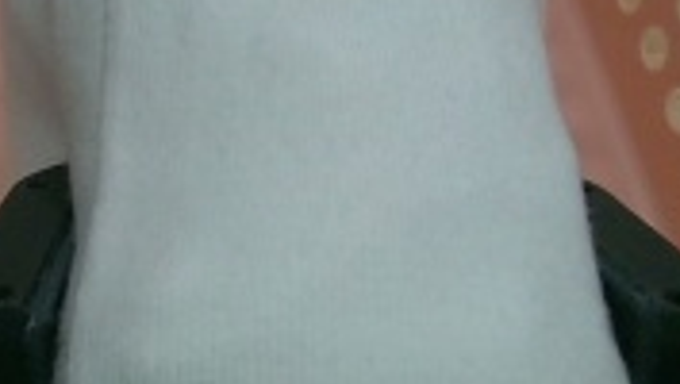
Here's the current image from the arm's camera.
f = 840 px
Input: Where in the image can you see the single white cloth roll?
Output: (320,190)
